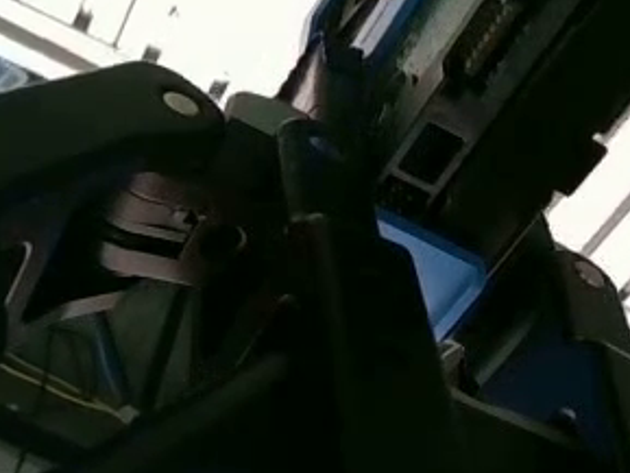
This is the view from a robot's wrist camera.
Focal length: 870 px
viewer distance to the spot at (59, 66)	47.6 centimeters
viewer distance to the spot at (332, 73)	14.6 centimeters
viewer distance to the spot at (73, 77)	10.9 centimeters
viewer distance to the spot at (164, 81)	11.8 centimeters
